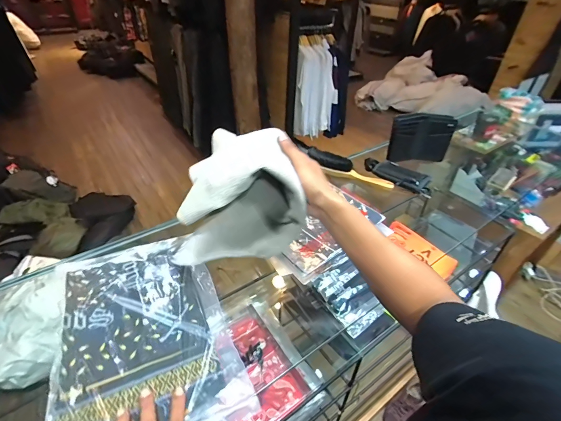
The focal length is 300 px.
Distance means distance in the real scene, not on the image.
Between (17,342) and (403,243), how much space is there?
1.67 m

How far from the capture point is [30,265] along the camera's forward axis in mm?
1537

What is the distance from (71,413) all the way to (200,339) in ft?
0.55

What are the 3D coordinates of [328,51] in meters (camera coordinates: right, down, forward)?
(0.411, -1.363, 2.621)

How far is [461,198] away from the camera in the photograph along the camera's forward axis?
1403mm

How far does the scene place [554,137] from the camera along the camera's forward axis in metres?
1.46

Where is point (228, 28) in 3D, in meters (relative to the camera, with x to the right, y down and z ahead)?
(-0.375, -1.314, 2.200)

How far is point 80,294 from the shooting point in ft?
1.62

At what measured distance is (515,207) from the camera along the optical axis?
4.542 ft

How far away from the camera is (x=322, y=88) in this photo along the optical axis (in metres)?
2.74

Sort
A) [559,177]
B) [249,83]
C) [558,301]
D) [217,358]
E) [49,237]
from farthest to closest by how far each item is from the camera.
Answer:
[249,83] > [558,301] > [49,237] > [559,177] > [217,358]

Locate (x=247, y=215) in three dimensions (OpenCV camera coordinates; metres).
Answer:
(-0.055, 0.009, 0.516)

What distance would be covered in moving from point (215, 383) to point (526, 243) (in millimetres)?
1476

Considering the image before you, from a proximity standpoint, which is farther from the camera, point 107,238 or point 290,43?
point 290,43

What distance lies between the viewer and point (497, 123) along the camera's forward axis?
4.193 ft

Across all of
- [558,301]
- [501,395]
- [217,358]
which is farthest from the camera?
[558,301]

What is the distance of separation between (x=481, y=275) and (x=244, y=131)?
199.5 cm

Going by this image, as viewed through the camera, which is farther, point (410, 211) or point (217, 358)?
point (410, 211)

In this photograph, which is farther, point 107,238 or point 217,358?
point 107,238

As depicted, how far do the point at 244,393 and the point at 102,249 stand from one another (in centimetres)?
37.2

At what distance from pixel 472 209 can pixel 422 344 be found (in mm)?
1247

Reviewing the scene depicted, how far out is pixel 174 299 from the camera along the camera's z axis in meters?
0.50

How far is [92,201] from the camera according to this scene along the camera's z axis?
7.827 feet
